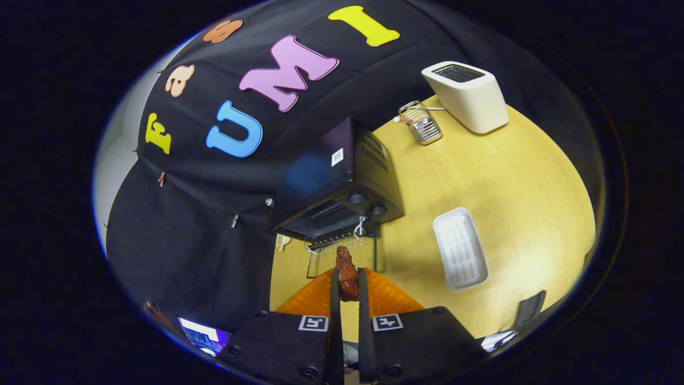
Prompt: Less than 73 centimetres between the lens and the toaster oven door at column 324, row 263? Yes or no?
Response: yes

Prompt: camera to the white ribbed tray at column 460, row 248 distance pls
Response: 26.0 centimetres

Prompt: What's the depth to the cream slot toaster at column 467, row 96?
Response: 20.8 centimetres

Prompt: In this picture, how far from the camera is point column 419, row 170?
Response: 40.8 centimetres

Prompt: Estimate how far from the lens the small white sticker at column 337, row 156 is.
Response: 33.3 centimetres

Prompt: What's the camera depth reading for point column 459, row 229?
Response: 27.3 centimetres

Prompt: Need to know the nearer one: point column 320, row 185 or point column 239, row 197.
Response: point column 320, row 185

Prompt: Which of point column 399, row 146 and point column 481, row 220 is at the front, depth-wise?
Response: point column 481, row 220

